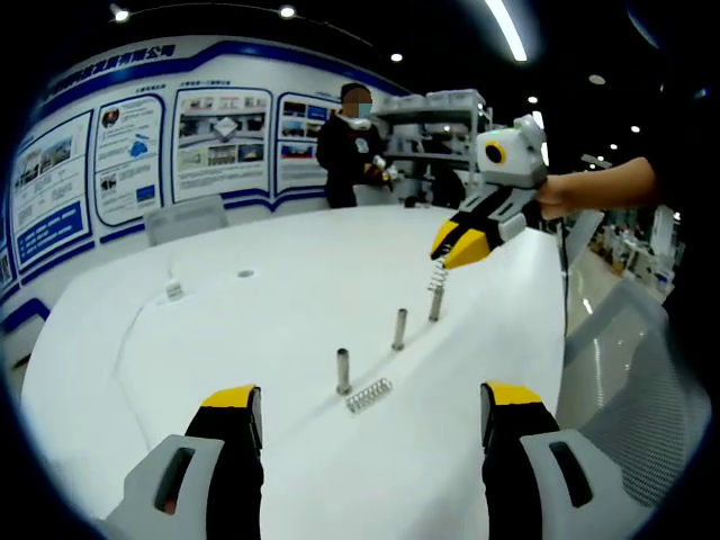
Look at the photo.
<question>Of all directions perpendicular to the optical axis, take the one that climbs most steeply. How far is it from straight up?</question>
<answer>Roughly 23°.</answer>
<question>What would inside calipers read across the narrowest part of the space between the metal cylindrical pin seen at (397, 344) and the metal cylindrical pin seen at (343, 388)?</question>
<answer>Roughly 0.086 metres.</answer>
